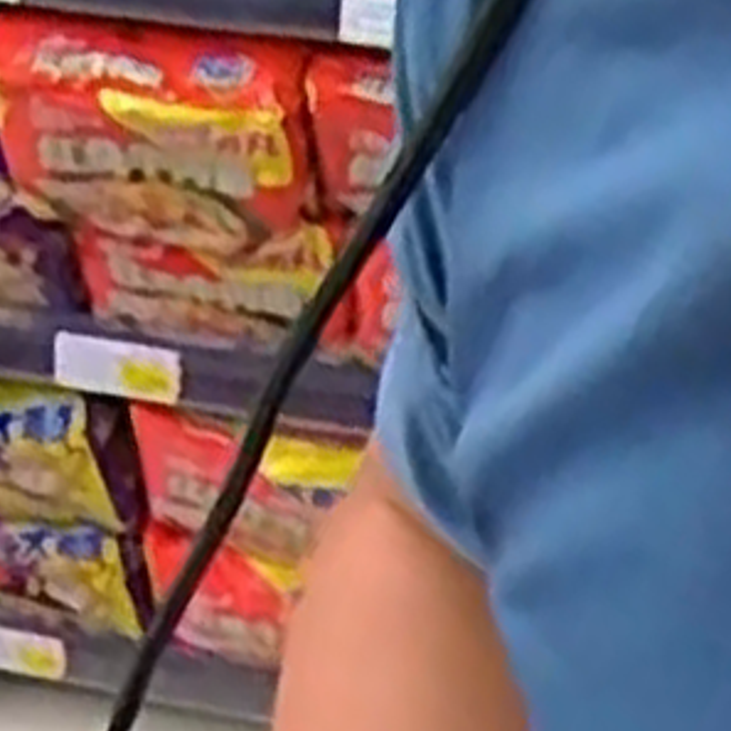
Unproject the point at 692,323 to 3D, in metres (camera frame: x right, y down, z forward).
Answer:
(0.045, -0.006, 0.255)

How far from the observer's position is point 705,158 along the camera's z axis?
0.839 feet

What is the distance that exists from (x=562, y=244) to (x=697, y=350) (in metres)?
0.037

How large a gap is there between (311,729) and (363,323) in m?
0.758

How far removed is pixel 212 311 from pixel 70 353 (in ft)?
0.375

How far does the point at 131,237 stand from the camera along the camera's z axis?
3.824 feet

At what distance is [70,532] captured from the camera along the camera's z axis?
1.419 metres

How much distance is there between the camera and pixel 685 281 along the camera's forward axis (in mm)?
255

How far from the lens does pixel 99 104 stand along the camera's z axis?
42.11 inches

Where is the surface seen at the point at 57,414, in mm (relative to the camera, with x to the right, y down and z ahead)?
(-220, 35, 1332)

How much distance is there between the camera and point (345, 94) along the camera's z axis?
1.050m

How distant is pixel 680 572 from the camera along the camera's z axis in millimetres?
267

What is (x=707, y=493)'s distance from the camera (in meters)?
0.260

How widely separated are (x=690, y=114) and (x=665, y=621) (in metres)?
0.073

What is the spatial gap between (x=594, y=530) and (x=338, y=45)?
2.563 feet

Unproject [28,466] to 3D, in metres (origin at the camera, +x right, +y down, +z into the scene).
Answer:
(-0.243, 0.072, 1.344)

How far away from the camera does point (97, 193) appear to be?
1.127m

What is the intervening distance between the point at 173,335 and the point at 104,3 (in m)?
0.261
